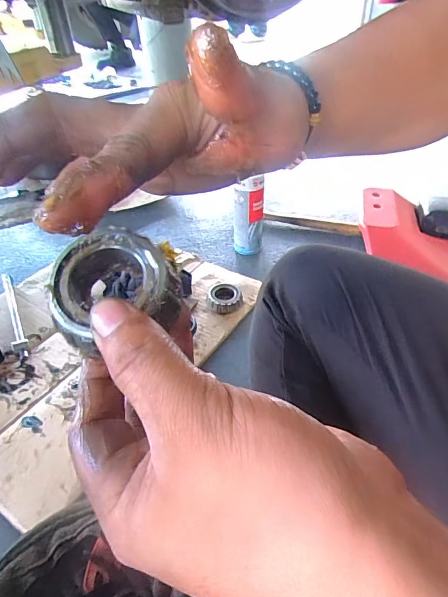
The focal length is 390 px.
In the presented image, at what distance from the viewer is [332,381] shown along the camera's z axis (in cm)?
40.2

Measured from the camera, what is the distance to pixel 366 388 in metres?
0.383

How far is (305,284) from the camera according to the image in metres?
0.463

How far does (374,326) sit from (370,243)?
0.437 metres

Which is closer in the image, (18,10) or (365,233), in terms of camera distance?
(365,233)

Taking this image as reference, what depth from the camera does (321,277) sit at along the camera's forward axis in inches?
18.33

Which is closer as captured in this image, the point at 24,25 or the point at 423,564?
the point at 423,564

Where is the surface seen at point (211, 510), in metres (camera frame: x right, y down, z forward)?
(-0.003, 0.055, 0.103)

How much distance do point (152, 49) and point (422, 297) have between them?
90.99 inches

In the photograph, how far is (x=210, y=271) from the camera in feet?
2.855

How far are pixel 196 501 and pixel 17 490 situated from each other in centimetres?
52.3

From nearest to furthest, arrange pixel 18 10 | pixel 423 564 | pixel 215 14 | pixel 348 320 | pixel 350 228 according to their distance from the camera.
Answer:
pixel 423 564 → pixel 348 320 → pixel 215 14 → pixel 350 228 → pixel 18 10

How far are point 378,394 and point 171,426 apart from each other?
31.4 centimetres

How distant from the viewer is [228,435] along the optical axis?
10.7 cm

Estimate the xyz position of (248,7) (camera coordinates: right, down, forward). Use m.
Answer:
(0.045, -0.541, 0.730)

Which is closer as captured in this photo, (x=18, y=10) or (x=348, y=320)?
(x=348, y=320)

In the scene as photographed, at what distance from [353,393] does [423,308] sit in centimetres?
12.4

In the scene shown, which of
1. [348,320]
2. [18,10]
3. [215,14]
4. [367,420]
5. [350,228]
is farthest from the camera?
[18,10]

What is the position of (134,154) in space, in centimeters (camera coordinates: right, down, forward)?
(-3.4, -5.5, 15.0)

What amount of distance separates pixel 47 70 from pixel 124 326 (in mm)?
913

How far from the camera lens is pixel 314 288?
45.5cm

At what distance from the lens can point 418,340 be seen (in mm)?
396

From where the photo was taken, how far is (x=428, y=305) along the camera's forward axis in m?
0.426
